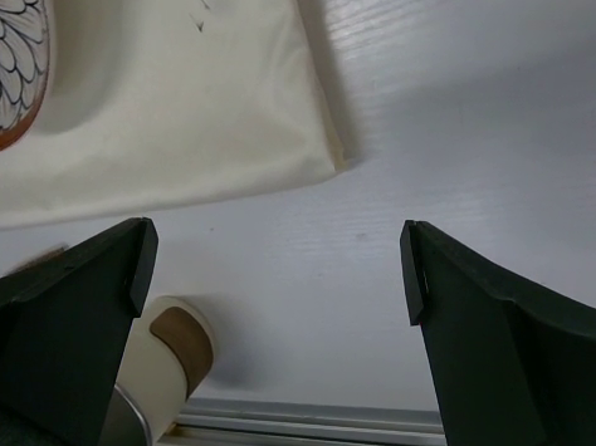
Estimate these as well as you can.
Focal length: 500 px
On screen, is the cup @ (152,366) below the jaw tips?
Yes.

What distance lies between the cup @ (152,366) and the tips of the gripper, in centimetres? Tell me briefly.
The distance separating the cup @ (152,366) from the fingertips is 19.4 cm.

